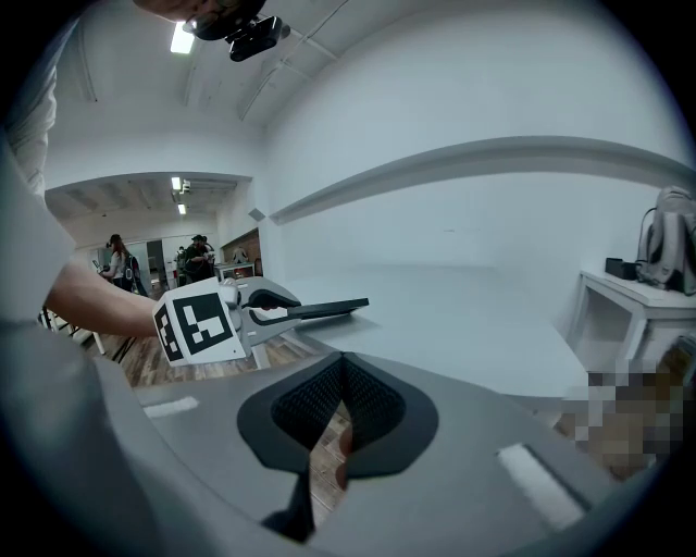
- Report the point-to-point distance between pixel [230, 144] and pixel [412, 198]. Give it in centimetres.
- 242.2 cm
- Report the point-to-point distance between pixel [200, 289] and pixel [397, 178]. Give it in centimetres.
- 125.1 cm
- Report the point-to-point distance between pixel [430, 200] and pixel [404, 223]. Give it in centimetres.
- 23.2 cm
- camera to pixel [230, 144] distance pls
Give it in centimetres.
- 156.6 cm
